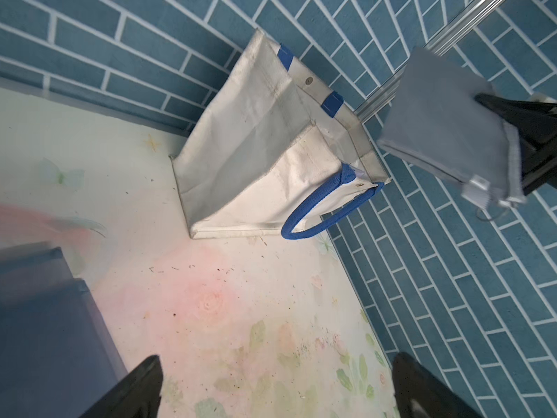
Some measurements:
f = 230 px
How far away from the viewer does point x=292, y=141 sit? A rough figure will do. Write numbers in words. twenty-seven centimetres
distance from camera to the off-white bag located at x=251, y=145? A rough figure will do. Write numbers in words. thirty-two centimetres
Point x=324, y=147 or point x=269, y=289, farther from camera? point x=269, y=289
Measure the straight-line distance from point x=292, y=141 to the off-white bag located at x=251, y=145. A rough figure will do. Write numbers in words. seven centimetres
Say the depth of point x=392, y=32. A rough figure will do. Write numbers in words. fifty-three centimetres
Using depth, how far is point x=123, y=83 from point x=392, y=32? A rough figure will do. Write numbers in words. fifty-four centimetres
How far off is point x=75, y=312 from whoever took this picture? A rough figure will do. Write numbers in words. twenty-three centimetres
Depth to point x=123, y=83, please. A rough figure will do. Write numbers in words. thirty-seven centimetres
